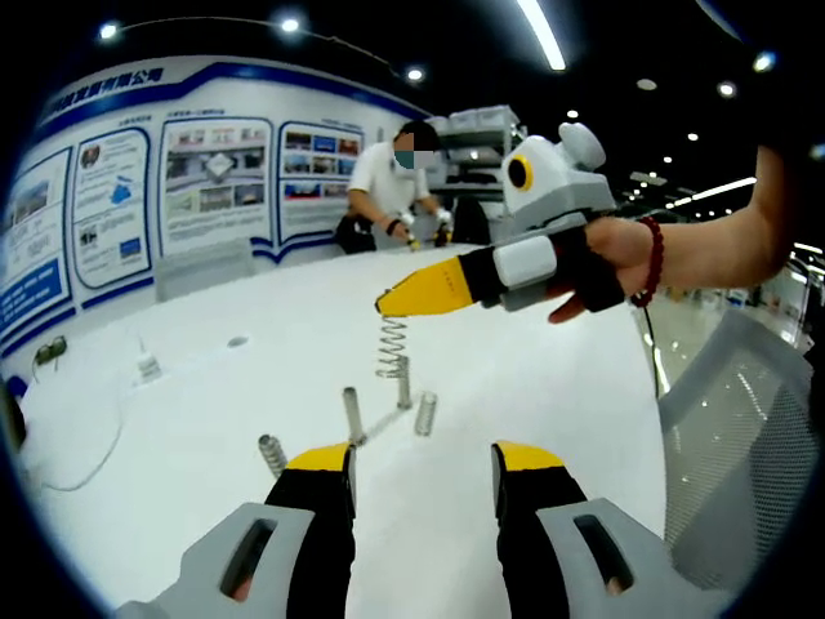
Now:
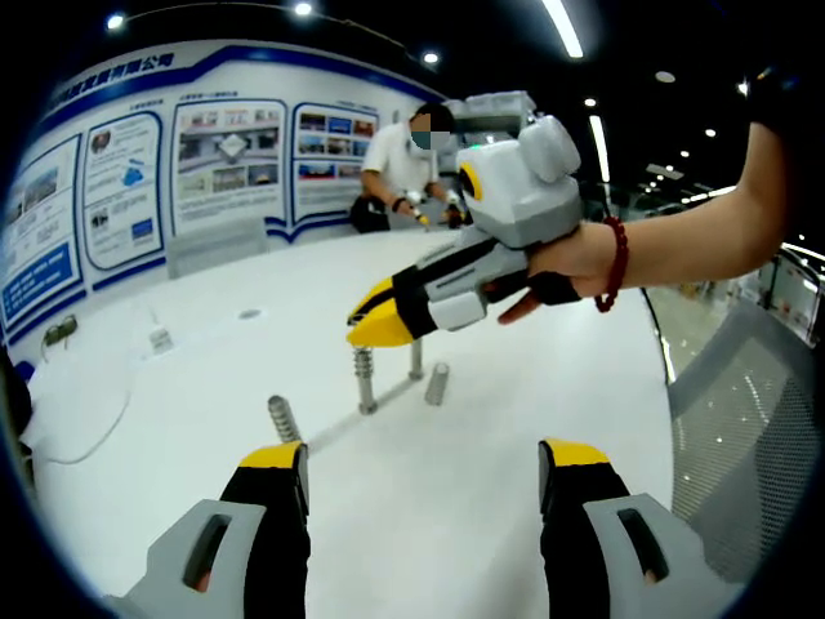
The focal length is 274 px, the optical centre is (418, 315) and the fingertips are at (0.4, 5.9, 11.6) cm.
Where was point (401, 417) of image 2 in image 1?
[392, 448]
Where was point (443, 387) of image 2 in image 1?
[432, 417]
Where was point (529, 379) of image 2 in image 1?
[518, 404]
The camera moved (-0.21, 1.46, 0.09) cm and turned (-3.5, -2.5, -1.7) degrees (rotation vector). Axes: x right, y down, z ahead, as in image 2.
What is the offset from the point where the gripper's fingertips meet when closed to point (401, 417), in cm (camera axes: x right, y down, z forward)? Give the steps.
Same point in image 1: (392, 448)
Lens distortion: too large to triangulate
Depth by eye ≈ 22.7 cm
Right of the camera ≈ -1.5 cm
Down from the camera ≈ 8.8 cm
From the fingertips = (right, down, depth) - fingertips = (-1.5, 8.8, 22.7) - (0.4, 5.9, 11.6) = (-1.9, 2.9, 11.1) cm
Between the fingers? no
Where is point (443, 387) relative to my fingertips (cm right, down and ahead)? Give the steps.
Same point in image 1: (432, 417)
Lens distortion: too large to triangulate
Depth by eye ≈ 25.4 cm
Right of the camera ≈ 2.4 cm
Down from the camera ≈ 6.8 cm
From the fingertips = (right, down, depth) - fingertips = (2.4, 6.8, 25.4) - (0.4, 5.9, 11.6) = (2.0, 0.9, 13.8) cm
Between the fingers? no
